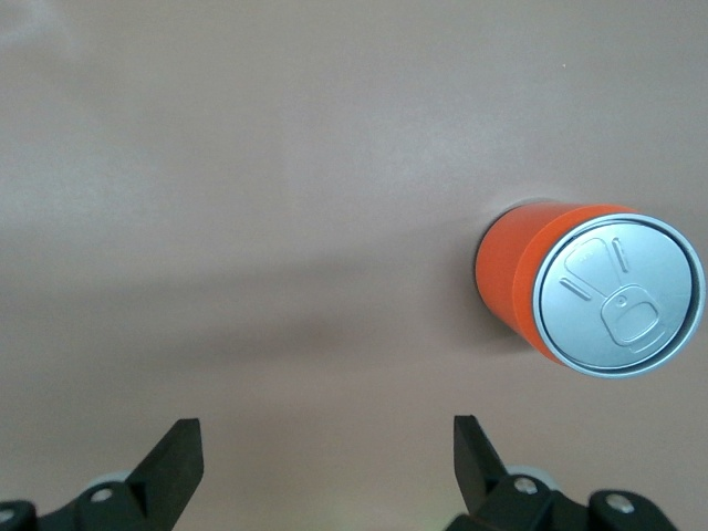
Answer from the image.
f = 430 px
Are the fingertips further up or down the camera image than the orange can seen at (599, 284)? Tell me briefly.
The fingertips are further down in the camera image.
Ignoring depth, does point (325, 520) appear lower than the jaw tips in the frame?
Yes.
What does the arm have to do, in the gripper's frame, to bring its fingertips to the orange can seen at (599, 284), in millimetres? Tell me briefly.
The move is 252mm right, 13mm up and 256mm forward.
